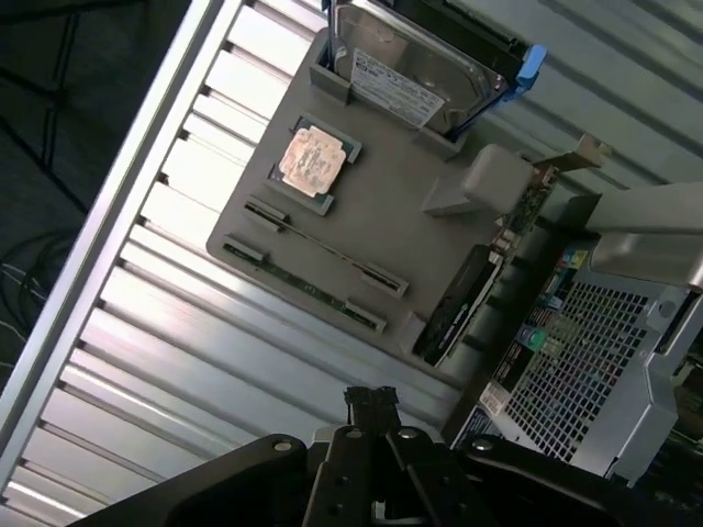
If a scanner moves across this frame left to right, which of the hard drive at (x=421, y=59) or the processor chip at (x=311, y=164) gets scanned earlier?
the processor chip
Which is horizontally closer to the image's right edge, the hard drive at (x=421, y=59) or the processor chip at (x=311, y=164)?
the hard drive
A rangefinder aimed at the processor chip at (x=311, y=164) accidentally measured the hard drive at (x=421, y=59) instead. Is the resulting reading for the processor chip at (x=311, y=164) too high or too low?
too low
